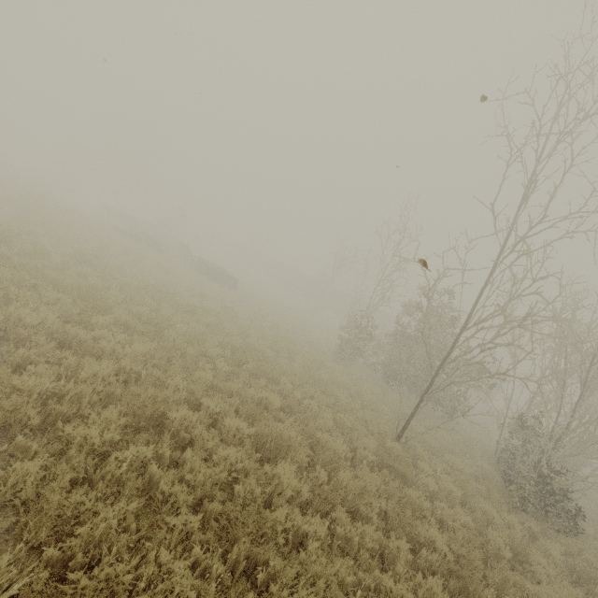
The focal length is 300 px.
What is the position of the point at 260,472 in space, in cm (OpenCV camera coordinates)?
(-70, 312, 538)

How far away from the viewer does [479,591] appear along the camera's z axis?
485cm

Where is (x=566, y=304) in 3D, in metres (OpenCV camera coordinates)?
(11.88, 0.23, 13.27)

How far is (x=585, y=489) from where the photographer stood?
9445mm

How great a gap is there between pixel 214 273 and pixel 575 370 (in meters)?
23.4

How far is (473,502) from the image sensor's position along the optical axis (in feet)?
29.4

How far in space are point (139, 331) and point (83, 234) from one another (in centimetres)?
1324

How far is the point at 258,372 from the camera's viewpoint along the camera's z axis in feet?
32.0

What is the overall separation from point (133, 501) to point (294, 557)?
2509mm

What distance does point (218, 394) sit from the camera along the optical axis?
7.86 metres

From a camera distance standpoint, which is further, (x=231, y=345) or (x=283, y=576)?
(x=231, y=345)

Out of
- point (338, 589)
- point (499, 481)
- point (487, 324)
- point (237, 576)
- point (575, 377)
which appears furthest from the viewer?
point (487, 324)

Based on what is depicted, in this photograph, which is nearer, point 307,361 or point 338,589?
point 338,589

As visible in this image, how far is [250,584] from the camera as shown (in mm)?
3896

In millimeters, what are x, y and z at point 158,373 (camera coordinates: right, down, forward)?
(-3386, 1789, 7199)

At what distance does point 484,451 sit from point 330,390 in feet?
30.6

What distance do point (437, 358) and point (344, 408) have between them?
8290mm

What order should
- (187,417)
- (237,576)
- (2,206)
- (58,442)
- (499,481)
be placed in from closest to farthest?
(237,576)
(58,442)
(187,417)
(499,481)
(2,206)

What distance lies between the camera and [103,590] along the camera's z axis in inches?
111

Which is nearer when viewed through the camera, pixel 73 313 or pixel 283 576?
pixel 283 576

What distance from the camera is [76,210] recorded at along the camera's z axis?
27.6 m

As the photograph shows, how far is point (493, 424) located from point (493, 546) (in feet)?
78.1

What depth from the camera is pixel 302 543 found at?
16.1 feet
